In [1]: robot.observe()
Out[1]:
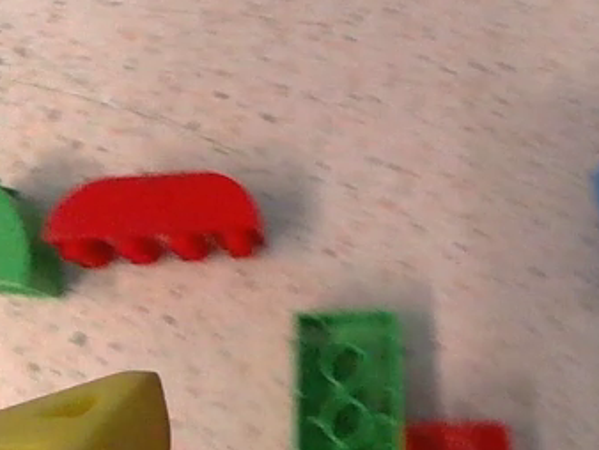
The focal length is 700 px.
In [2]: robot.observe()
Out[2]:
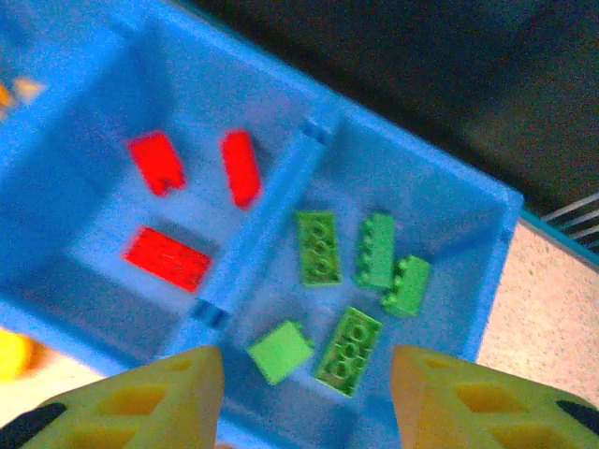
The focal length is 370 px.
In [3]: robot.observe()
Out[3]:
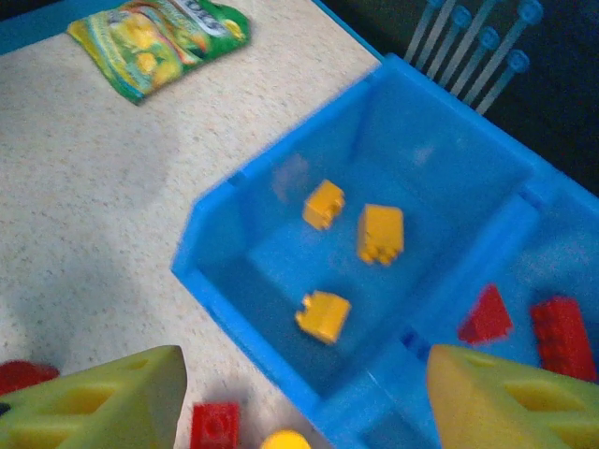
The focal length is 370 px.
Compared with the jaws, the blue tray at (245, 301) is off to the left.
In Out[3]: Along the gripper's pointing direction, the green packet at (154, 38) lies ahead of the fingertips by 14.9 inches.
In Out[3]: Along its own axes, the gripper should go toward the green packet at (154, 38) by 6.4 inches left and 3.2 inches up.
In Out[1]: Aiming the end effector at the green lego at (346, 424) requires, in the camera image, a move down.
